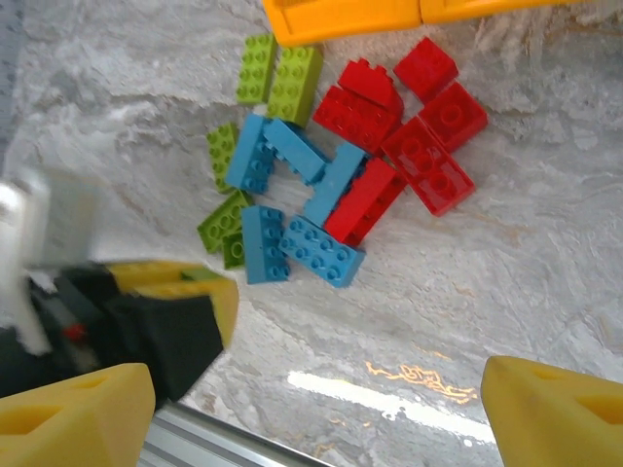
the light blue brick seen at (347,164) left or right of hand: right
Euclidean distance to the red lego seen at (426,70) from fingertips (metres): 0.238
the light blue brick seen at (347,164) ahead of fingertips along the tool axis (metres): 0.199
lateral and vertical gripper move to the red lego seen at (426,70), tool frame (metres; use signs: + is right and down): (0.079, -0.063)
